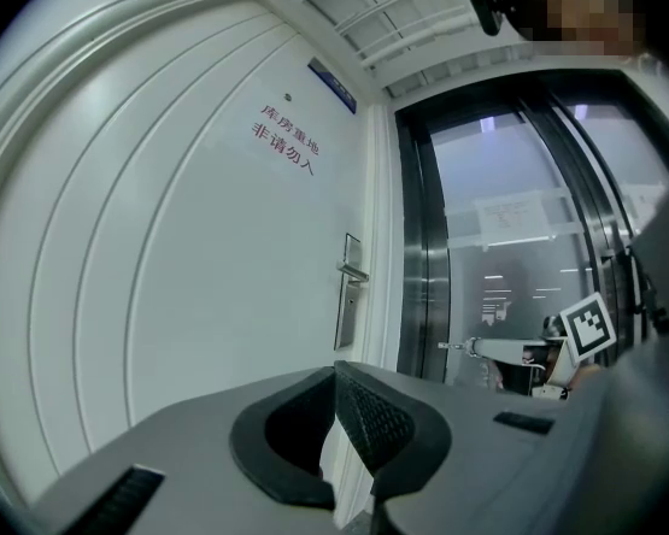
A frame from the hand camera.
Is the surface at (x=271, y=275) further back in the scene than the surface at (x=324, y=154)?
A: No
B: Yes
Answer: A
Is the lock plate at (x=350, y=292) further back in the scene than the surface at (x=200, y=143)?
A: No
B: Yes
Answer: B
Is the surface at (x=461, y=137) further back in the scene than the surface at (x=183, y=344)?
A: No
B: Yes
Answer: B
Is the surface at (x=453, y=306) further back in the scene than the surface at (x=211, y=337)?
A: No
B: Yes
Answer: B
